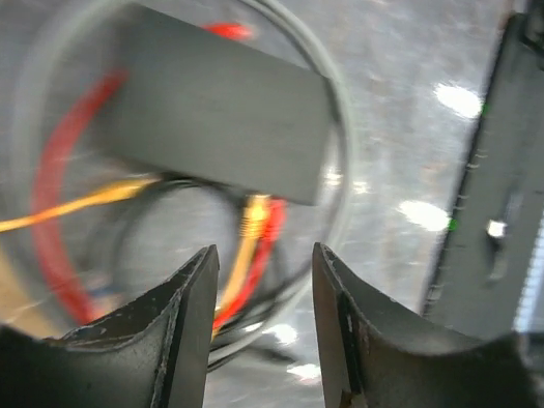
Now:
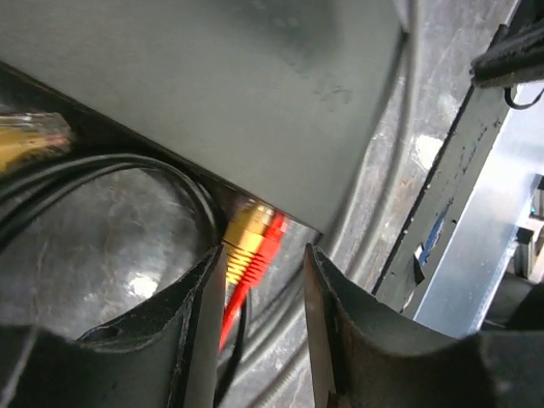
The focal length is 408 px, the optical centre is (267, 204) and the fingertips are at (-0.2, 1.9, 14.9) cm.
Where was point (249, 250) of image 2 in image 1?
[257, 218]
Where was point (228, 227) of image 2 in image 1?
[243, 209]
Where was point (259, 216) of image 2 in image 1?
[260, 200]
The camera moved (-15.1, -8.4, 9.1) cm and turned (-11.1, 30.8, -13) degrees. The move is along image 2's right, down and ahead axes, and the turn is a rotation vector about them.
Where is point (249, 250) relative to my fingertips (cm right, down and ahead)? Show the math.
In image 1: (257, 218)
Lens distortion: small
With the camera's turn undone = (257, 218) rotated by (11.1, -30.8, 13) degrees = (16, 100)
Parallax in x = 16 - 249 = -233 px
Pixels from centre = 16 - 267 = -251 px
Depth = (focal length * move right - pixels from centre * move ahead) / parallax = (408 * (-15.1) - (-251) * 9.1) / (-233) = (-6160.8 - (-2284.1)) / (-233) = -3876.7 / (-233) = 16.6 cm
Right of the camera = (x - centre x) * depth / focal length = (249 - 267) * 16.6 / 408 = -0.7 cm
Down from the camera = (y - centre y) * depth / focal length = (250 - 204) * 16.6 / 408 = 1.9 cm
From the fingertips = (right, down, depth) - fingertips = (-0.7, 1.9, 16.6) - (-0.2, 1.9, 14.9) = (-0.5, 0.0, 1.7) cm
Is that point where the fingertips would close? maybe
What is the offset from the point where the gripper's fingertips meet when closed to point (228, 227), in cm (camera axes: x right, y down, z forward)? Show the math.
In image 1: (243, 209)
Lens distortion: small
With the camera's turn undone = (243, 209) rotated by (11.1, -30.8, 13) degrees = (-2, 84)
Parallax in x = -2 - 228 = -230 px
Pixels from centre = -2 - 267 = -269 px
Depth = (focal length * move right - pixels from centre * move ahead) / parallax = (408 * (-15.1) - (-269) * 9.1) / (-230) = (-6160.8 - (-2447.9)) / (-230) = -3712.9 / (-230) = 16.1 cm
Right of the camera = (x - centre x) * depth / focal length = (228 - 267) * 16.1 / 408 = -1.5 cm
Down from the camera = (y - centre y) * depth / focal length = (227 - 204) * 16.1 / 408 = 0.9 cm
From the fingertips = (right, down, depth) - fingertips = (-1.5, 0.9, 16.1) - (-0.2, 1.9, 14.9) = (-1.3, -1.0, 1.2) cm
Is that point where the fingertips would close? maybe
